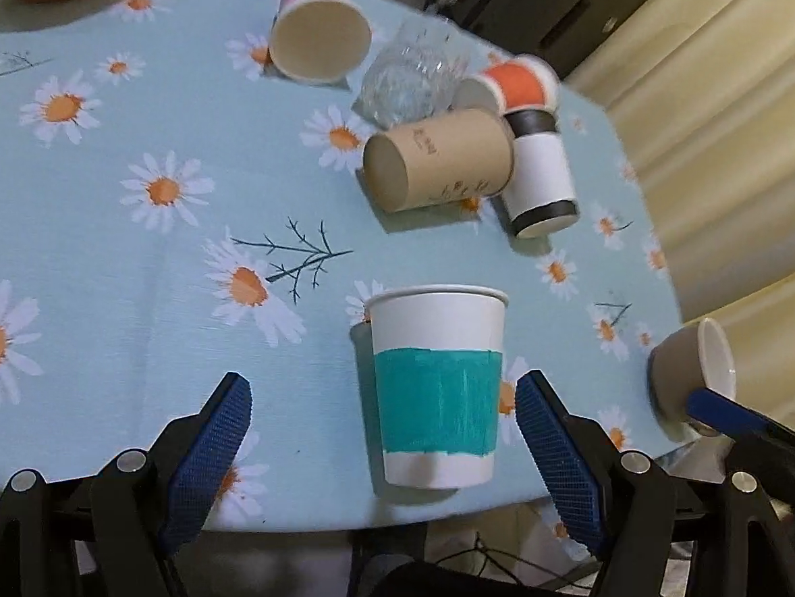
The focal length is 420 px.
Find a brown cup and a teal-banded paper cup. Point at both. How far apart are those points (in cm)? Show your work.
Brown cup: pixel (457, 154), depth ≈ 25.1 cm
Teal-banded paper cup: pixel (438, 338), depth ≈ 18.0 cm
Gap in the image plane ≈ 10.3 cm
Depth gap = 25.1 - 18.0 = 7.1 cm
Distance = sqrt(gap in the image plane^2 + depth gap^2) = sqrt(10.3^2 + 7.1^2) = 12.5 cm
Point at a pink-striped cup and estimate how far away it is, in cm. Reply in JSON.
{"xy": [322, 36], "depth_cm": 26.5}
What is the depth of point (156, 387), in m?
0.172
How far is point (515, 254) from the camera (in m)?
0.322
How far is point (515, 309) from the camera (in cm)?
29.7
